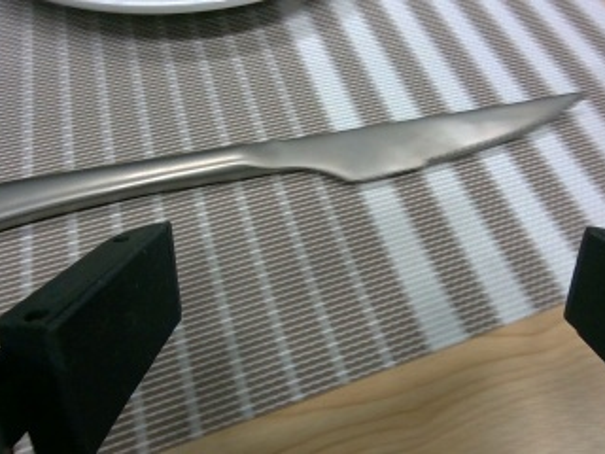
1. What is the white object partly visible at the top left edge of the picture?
The rim of a dish
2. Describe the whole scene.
A silver metal knife lies across a brown and white striped placemat on a light wooden surface. The edge of a white dish shows at the top left. Black gripper fingers are visible at the left and right sides.
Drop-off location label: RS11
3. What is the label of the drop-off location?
The drop-off location label is RS11.
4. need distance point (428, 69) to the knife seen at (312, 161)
approx. 6.9 centimeters
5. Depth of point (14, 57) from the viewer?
approx. 16.5 centimeters
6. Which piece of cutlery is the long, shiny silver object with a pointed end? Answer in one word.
Knife
